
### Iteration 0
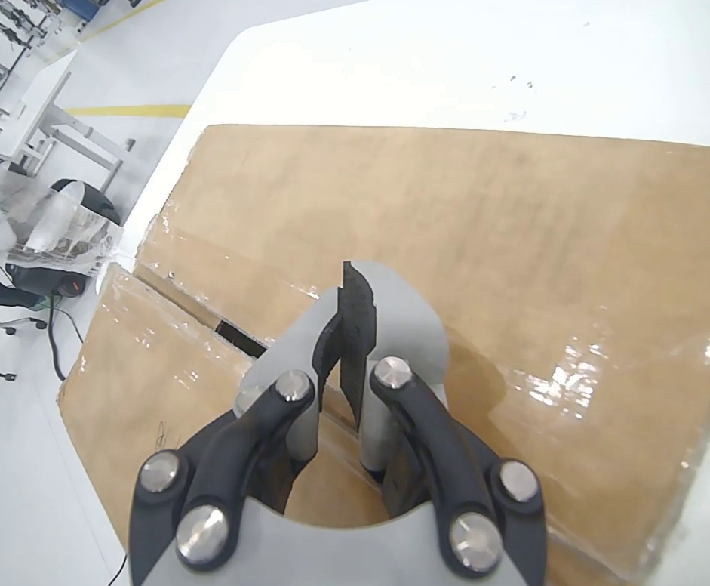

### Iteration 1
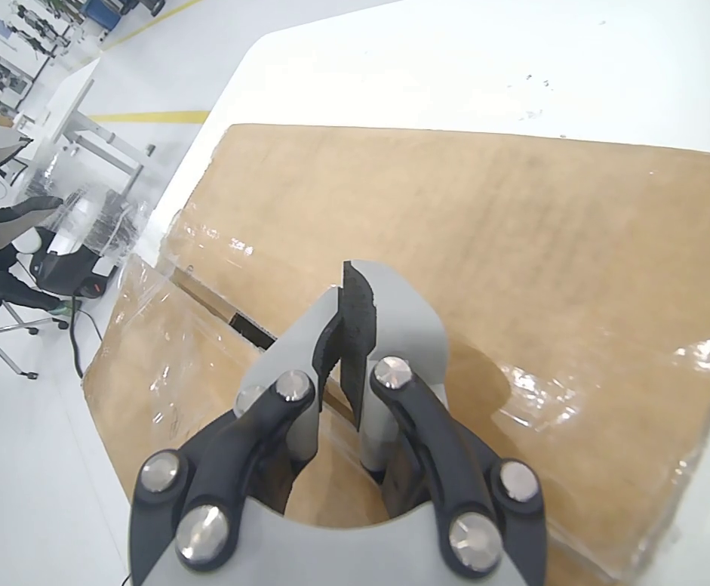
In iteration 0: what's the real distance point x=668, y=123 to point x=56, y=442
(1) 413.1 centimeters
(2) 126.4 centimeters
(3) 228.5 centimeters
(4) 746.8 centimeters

3

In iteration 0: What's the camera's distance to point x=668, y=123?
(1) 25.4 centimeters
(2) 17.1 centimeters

1

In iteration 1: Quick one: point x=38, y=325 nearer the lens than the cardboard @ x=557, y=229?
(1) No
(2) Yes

1

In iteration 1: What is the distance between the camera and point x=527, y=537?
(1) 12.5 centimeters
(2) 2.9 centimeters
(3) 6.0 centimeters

3

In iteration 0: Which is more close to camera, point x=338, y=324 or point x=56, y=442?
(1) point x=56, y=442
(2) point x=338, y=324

2

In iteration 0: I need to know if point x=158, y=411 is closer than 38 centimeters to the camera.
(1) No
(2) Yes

2

